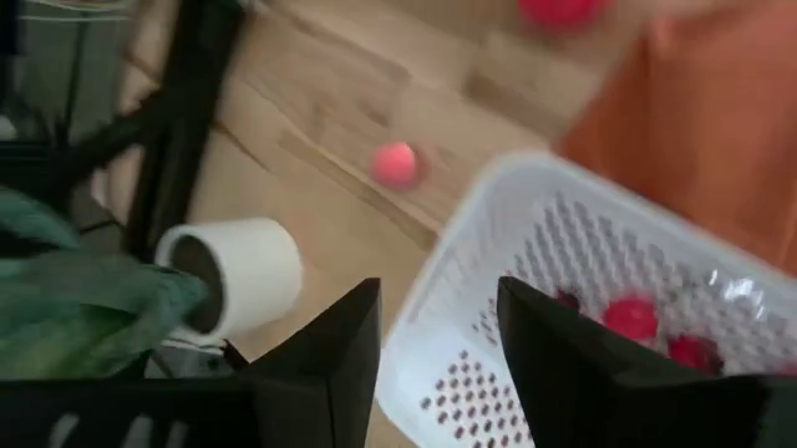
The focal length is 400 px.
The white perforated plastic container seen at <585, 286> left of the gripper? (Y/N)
N

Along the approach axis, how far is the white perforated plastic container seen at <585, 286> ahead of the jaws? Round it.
11 centimeters

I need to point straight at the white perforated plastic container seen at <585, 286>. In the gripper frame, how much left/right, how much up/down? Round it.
right by 9 centimeters; down by 6 centimeters

